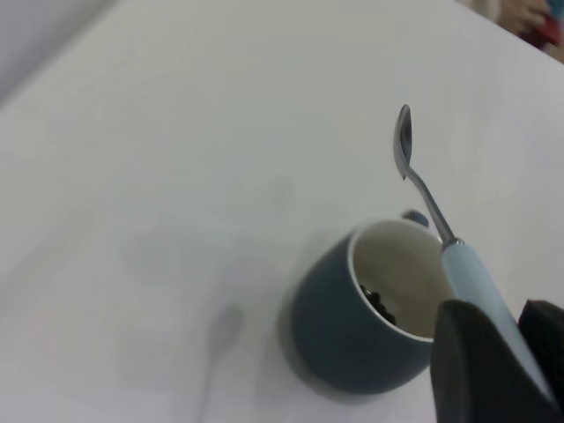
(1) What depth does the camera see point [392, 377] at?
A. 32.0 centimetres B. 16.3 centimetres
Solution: A
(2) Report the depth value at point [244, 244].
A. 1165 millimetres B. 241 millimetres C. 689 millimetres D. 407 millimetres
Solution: D
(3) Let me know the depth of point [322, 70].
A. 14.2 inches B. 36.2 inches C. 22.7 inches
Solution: C
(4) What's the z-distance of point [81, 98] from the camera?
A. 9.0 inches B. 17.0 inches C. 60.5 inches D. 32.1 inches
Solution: B
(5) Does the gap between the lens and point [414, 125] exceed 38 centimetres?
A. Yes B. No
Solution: A
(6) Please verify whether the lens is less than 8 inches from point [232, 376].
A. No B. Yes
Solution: A
